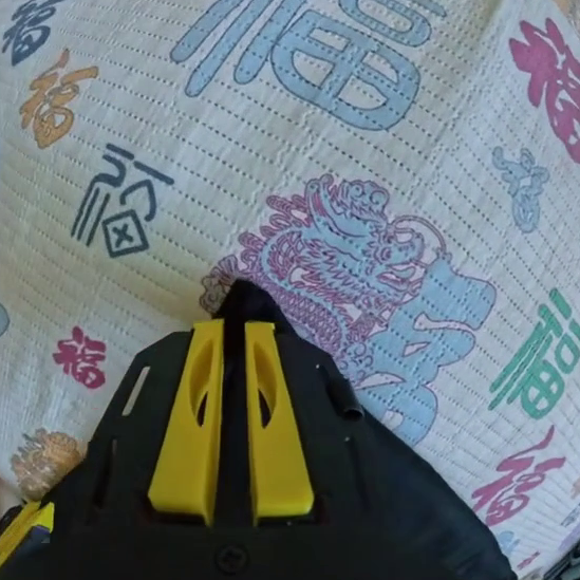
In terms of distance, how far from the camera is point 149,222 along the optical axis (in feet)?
0.470

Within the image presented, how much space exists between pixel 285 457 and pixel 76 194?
17.2 centimetres

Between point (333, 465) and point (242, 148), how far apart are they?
0.140m

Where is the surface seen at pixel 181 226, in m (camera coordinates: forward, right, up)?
(0.144, -0.055, 0.034)

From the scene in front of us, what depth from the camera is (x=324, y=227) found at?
0.148 m

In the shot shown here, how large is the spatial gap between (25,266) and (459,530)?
0.381m

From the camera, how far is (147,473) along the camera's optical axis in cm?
5.4

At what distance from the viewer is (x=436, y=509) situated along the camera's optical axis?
168mm

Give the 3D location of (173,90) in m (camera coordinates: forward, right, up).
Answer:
(0.134, -0.057, 0.109)

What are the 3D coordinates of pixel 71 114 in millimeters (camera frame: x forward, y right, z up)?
(131, -123, 111)

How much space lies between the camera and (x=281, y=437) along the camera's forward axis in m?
0.068

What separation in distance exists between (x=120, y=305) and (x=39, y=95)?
0.155 metres

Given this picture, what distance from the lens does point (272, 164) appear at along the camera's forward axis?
142mm

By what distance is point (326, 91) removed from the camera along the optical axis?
138mm

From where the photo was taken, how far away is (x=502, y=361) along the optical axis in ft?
0.528

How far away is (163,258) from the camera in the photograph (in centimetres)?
14.6

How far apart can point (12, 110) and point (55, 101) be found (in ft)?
0.142

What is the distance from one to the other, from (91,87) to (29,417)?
243 millimetres
